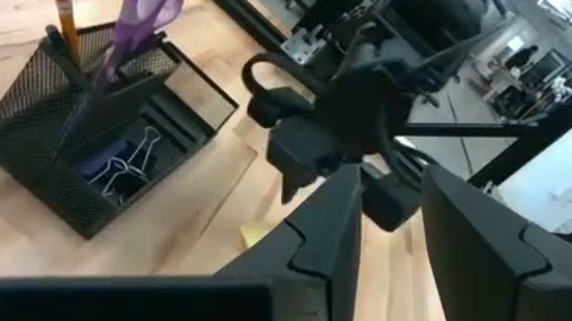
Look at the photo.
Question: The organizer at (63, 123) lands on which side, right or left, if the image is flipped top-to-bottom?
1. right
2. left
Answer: 2

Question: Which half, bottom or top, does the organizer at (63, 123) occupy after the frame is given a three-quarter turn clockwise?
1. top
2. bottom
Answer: 2

